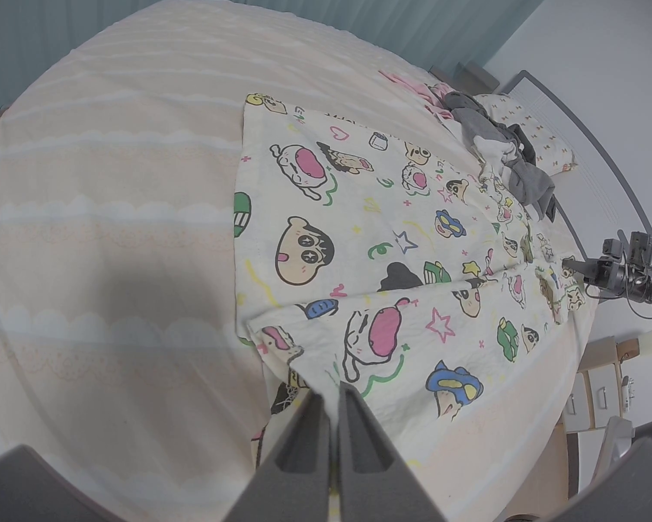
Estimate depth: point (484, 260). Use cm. approximately 21.6 centimetres
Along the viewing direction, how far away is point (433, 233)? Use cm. approximately 20.6 centimetres
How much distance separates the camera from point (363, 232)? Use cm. approximately 16.8 centimetres
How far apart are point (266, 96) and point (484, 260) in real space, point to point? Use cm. approximately 28.9 centimetres
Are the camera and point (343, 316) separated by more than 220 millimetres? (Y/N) N
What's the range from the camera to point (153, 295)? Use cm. approximately 10.2 centimetres
